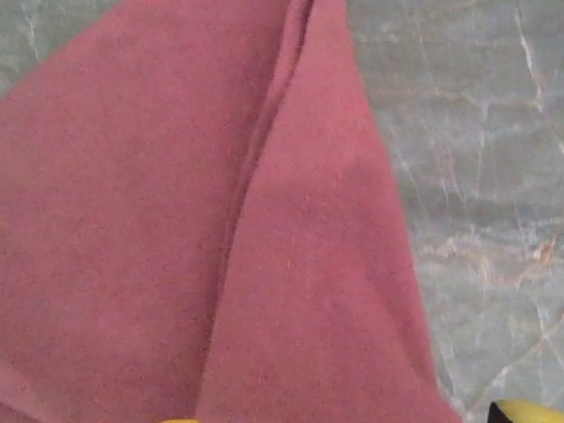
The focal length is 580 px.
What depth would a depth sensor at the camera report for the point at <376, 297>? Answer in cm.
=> The camera sees the point at <376, 297> at a depth of 15.6 cm.
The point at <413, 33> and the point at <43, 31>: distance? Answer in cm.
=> The segment joining the point at <413, 33> and the point at <43, 31> has a length of 10.1 cm.
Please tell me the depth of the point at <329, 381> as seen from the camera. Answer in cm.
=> The distance from the camera to the point at <329, 381> is 14.9 cm.
